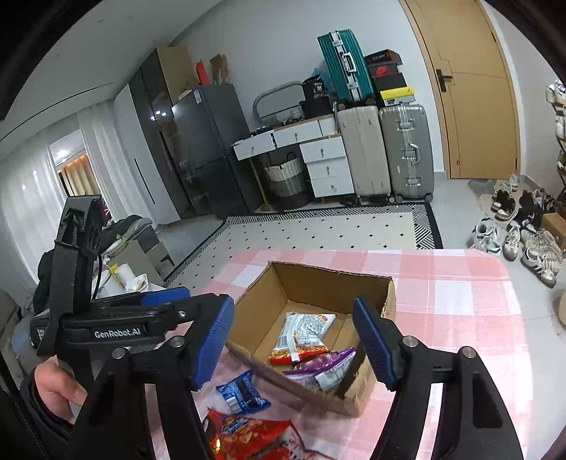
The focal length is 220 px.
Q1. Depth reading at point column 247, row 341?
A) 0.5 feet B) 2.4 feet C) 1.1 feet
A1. C

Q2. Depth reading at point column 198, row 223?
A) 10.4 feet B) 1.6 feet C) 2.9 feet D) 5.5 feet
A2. A

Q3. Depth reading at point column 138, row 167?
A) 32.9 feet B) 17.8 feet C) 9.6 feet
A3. C

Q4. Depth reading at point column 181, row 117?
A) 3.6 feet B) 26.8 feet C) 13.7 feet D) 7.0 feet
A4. D

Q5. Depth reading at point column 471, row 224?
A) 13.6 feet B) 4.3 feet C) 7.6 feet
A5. B

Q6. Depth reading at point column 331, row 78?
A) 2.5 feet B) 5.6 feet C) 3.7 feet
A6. B

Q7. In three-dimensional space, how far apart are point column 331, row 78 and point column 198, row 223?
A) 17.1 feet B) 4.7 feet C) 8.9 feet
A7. C

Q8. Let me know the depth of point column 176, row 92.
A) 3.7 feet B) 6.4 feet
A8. B

